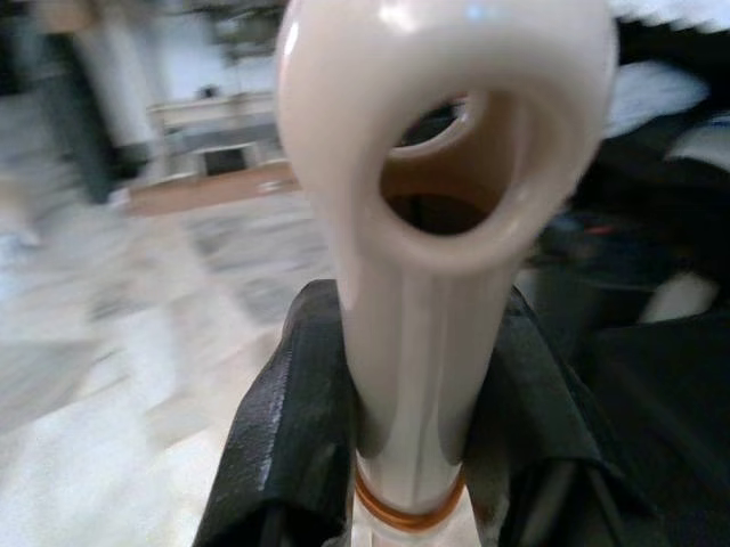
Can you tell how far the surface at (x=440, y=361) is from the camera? 0.059m
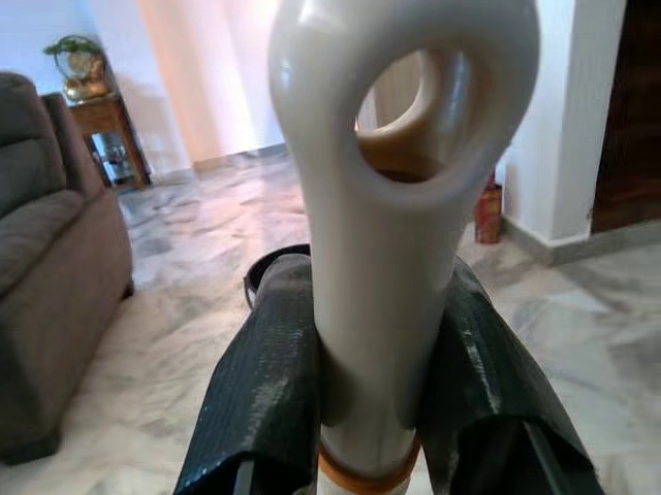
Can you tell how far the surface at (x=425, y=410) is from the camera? 0.070m
